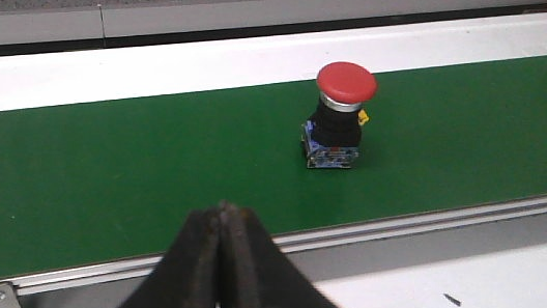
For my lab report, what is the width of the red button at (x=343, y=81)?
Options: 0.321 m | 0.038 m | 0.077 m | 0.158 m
0.038 m
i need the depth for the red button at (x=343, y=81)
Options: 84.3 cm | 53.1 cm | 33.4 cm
33.4 cm
